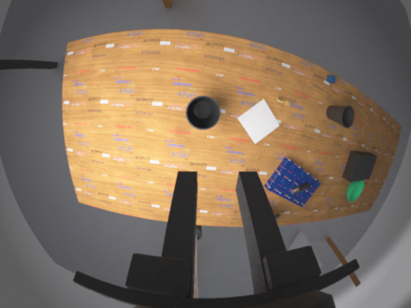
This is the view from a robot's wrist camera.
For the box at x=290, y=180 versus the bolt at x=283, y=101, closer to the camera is the bolt.
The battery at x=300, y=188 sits 459 millimetres from the camera.
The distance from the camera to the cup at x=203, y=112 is 404 millimetres.
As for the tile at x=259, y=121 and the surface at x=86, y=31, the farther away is the surface at x=86, y=31.
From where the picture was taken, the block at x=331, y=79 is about 351 millimetres away.
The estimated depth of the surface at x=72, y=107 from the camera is 375 millimetres.
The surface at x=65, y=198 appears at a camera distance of 1586 millimetres.
